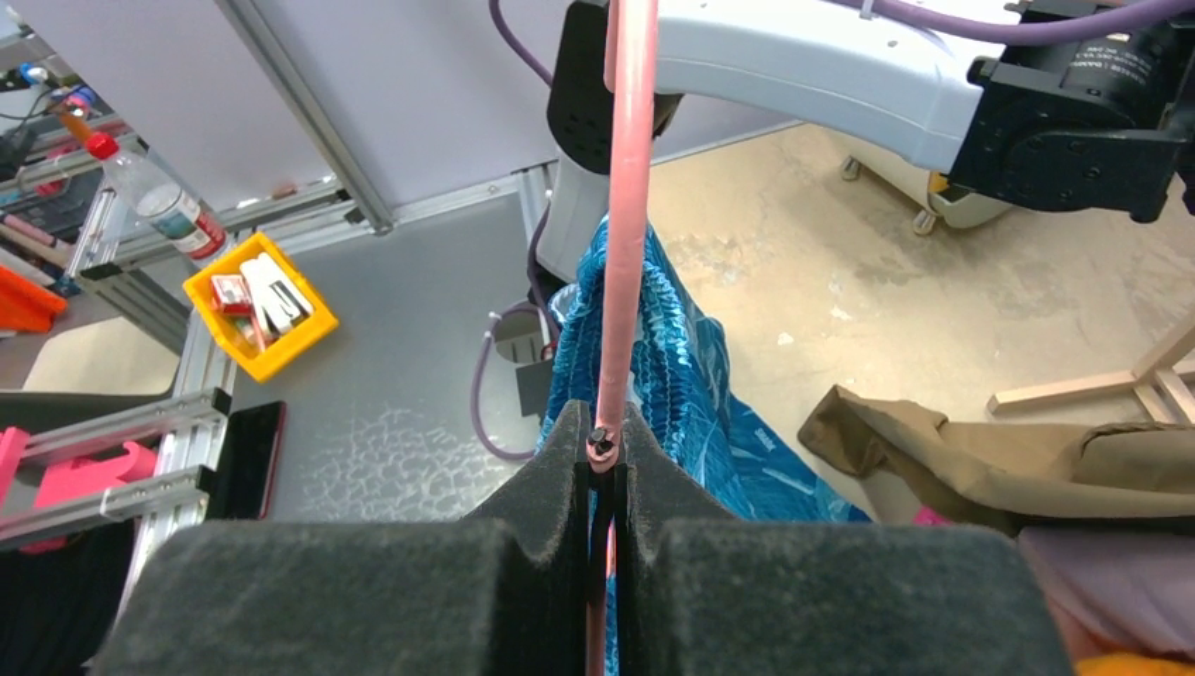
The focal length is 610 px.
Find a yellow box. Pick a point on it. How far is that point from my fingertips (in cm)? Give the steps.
Where the fingertips would meet: at (602, 410), depth ≈ 15.0 cm
Yellow box: at (262, 365), depth ≈ 75.7 cm
Forward = object depth − fingertip depth = 75.7 − 15.0 = 60.7 cm
Right of the fingertips ≈ -43.0 cm
Down from the fingertips ≈ 0.6 cm
Distance = √(forward² + right² + down²) = √(60.7² + (-43.0)² + 0.6²) = 74.4 cm
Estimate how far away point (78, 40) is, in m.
0.81
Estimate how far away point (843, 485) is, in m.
0.58
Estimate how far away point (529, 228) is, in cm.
85.2
